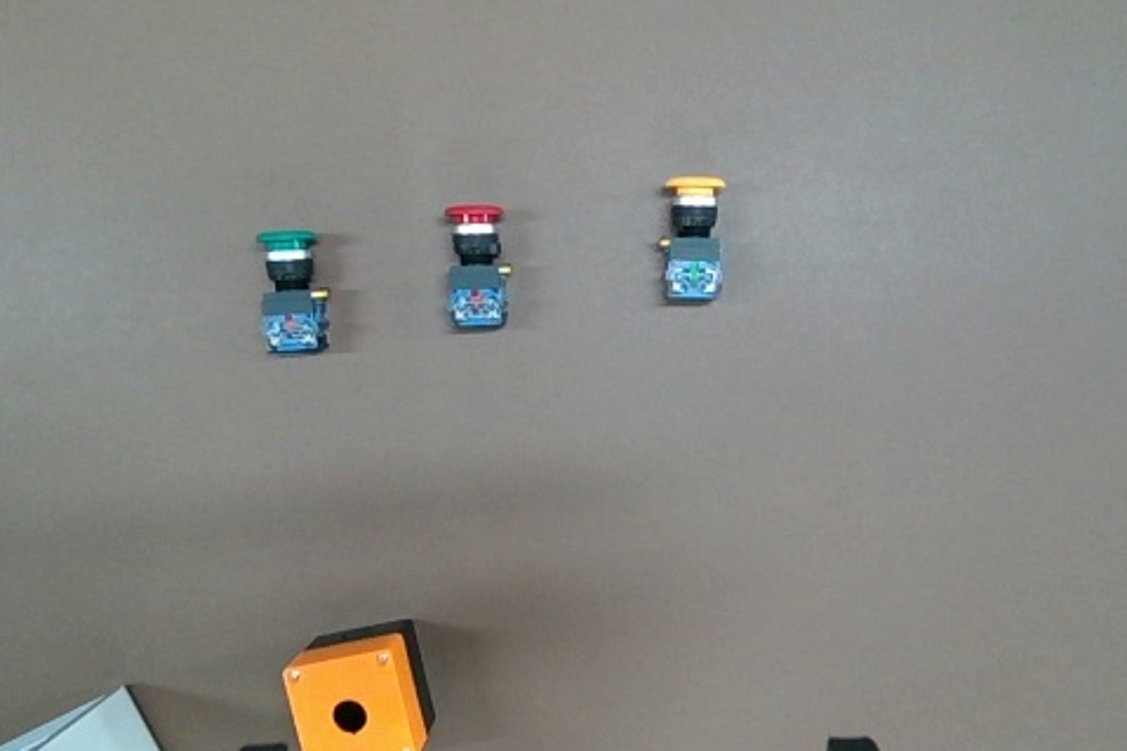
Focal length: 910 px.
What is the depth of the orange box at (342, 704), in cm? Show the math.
Physical span ≈ 8.6 cm
Edges: (293, 716), (426, 686)
Span in the image = √((426 - 293)² + (716 - 686)²) = 136 px
Distance = focal length · physical span / span in the image = 910 · 8.6 / 136 = 57.5 cm
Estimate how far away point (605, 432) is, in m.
0.62
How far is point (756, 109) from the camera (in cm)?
59.9
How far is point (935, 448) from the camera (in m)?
0.62
